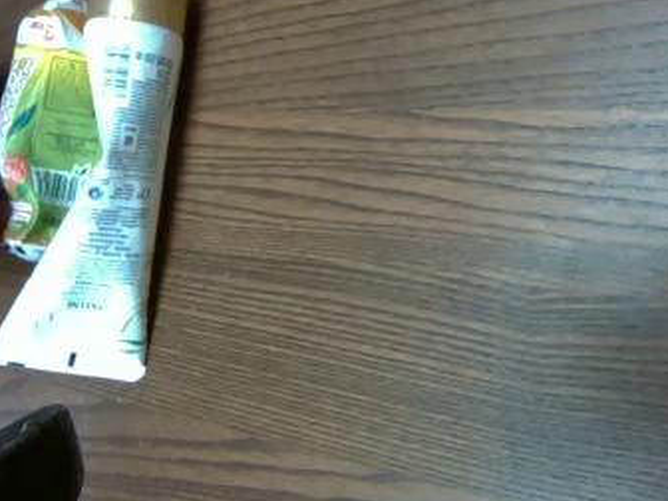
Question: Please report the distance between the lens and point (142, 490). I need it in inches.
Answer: 14.8 inches

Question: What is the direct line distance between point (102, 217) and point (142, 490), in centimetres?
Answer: 15.8 centimetres

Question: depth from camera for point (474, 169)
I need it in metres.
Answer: 0.271 metres

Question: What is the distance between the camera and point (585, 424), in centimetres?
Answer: 25.3 centimetres

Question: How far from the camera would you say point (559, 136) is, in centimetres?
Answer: 25.3 centimetres

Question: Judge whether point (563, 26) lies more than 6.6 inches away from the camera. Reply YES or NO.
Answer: YES

